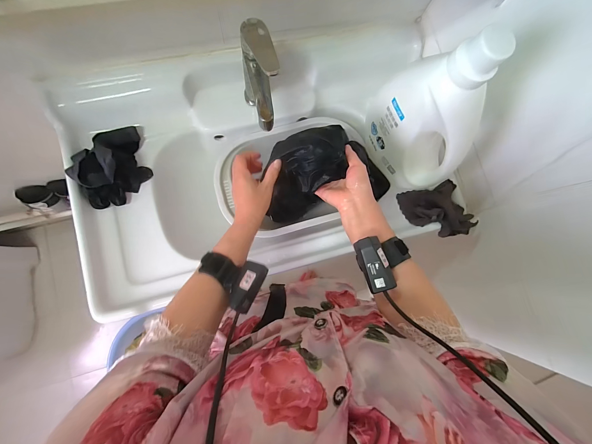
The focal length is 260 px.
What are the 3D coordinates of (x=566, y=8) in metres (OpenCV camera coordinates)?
(0.378, -0.298, 0.358)

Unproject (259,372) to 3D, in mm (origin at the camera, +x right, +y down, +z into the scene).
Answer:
(-30, 123, 210)

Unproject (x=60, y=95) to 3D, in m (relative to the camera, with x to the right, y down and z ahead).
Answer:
(-0.455, -0.245, 0.495)

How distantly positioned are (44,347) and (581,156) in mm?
2062

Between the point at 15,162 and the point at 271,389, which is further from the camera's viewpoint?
the point at 15,162

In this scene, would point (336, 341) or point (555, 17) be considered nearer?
point (336, 341)

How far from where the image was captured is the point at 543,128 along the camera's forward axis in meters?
0.437

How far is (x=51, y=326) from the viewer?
129.5 cm

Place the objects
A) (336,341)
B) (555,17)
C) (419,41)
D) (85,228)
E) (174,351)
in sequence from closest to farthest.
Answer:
1. (336,341)
2. (174,351)
3. (555,17)
4. (85,228)
5. (419,41)

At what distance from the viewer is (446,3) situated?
0.514 meters

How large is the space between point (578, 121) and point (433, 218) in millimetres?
268

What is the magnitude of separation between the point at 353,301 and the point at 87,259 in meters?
0.500

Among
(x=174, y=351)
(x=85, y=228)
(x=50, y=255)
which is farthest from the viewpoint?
(x=50, y=255)

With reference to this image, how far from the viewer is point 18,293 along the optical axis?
45.95 inches

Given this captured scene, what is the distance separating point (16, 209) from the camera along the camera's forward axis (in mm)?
1095

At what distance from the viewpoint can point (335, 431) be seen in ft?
0.522

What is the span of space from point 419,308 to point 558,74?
16.60 inches

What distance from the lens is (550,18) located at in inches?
14.84

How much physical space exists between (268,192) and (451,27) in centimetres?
50.6

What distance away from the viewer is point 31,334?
122.7 cm

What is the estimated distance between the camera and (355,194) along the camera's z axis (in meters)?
0.391

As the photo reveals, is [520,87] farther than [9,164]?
No

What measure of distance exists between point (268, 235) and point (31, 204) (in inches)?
35.64
